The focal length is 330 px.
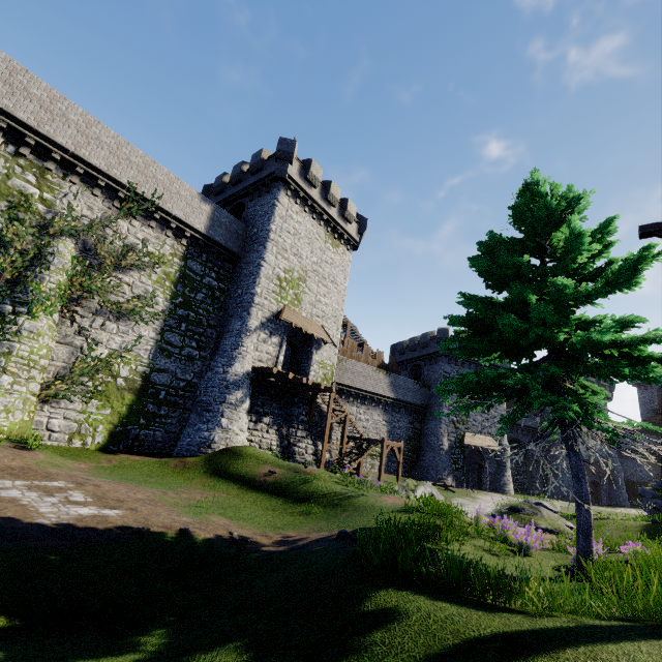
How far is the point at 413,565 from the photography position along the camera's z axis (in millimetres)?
4738

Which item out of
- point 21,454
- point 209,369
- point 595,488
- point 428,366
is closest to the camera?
point 21,454

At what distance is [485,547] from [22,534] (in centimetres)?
1018

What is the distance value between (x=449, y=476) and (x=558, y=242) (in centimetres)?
3144

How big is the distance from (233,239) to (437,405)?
2740 cm

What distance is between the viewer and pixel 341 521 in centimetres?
971

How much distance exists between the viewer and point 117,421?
17578mm

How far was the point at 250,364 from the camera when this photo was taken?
68.4 ft

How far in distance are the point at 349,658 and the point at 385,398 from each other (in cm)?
3171

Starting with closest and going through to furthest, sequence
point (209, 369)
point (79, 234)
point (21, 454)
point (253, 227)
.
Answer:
point (21, 454), point (79, 234), point (209, 369), point (253, 227)

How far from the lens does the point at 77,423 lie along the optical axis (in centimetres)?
1622

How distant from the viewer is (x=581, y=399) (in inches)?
296

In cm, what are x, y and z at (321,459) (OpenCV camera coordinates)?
(-67, 885, 2273)

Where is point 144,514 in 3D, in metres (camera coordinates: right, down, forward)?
(-4.75, 4.67, 8.41)

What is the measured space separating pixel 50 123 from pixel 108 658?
2142 centimetres

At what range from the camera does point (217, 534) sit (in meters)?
8.10

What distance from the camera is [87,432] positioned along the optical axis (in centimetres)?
1652

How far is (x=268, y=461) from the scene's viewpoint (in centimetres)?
1709

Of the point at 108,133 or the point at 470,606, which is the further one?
the point at 108,133

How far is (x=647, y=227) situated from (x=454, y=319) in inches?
170

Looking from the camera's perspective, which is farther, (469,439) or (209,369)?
(469,439)

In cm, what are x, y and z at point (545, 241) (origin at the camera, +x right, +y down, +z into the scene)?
(577, -240, 889)

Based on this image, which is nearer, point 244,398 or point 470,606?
point 470,606
